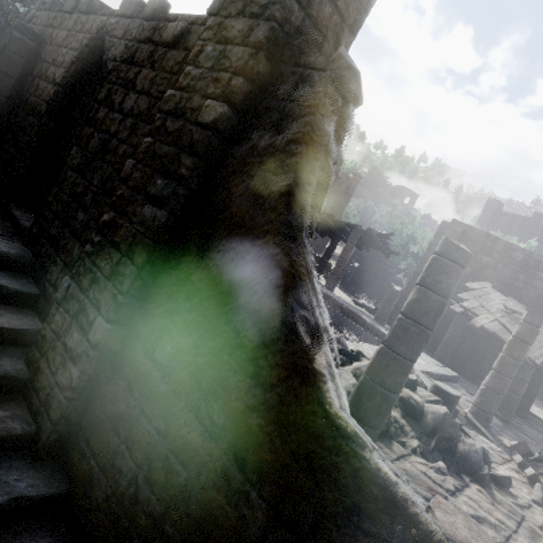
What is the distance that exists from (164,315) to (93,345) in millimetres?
949

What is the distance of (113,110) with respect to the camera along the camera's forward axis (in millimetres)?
7149

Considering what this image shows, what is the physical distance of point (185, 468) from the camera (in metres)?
4.28

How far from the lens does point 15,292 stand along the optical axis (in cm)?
675

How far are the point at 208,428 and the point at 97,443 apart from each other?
1.76m

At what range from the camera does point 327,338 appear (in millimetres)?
4384

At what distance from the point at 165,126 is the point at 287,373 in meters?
3.54

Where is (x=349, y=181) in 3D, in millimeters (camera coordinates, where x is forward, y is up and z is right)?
(43908, 9513, 8213)

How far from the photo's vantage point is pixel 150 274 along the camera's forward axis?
517 centimetres

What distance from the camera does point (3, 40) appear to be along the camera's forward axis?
8908 mm

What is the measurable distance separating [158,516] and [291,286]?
8.29ft

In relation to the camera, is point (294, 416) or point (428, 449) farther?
point (428, 449)

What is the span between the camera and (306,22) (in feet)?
15.8

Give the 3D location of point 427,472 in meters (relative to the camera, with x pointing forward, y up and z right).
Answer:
(6.93, -3.11, 2.45)

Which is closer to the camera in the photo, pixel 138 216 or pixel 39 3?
pixel 138 216

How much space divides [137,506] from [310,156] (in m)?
3.90

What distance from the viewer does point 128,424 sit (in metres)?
4.95

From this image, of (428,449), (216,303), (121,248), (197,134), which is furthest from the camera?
(428,449)

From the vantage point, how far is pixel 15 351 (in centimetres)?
621

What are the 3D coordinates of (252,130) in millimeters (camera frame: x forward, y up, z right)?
(4861, 1646, -211)

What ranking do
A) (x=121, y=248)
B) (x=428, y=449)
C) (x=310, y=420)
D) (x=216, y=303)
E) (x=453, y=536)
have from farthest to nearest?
(x=428, y=449), (x=121, y=248), (x=216, y=303), (x=310, y=420), (x=453, y=536)

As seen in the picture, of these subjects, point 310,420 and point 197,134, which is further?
point 197,134

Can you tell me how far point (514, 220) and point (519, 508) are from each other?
4128cm
